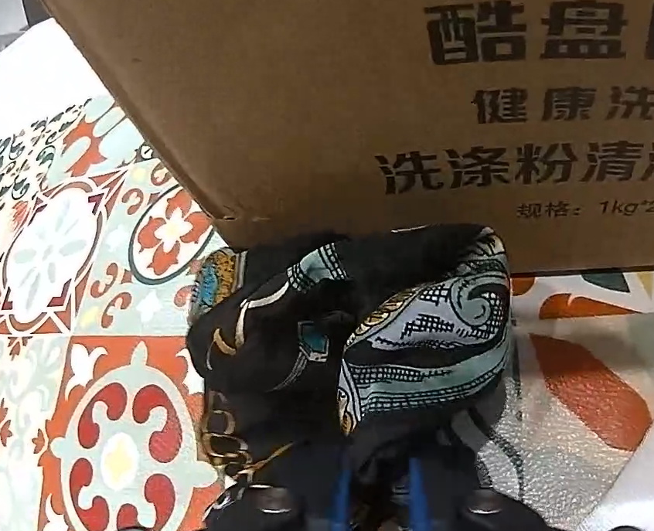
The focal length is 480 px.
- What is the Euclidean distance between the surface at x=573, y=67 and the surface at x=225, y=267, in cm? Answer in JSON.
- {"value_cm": 9.2}
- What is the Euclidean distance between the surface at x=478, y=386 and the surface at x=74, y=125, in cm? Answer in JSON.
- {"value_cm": 33.0}
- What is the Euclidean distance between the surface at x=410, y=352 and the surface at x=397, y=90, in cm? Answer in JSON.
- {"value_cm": 5.1}
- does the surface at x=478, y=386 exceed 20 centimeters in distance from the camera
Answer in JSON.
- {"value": false}
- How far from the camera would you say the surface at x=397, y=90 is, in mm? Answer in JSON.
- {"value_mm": 82}
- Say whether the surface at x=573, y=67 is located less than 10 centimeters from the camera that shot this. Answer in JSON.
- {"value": true}
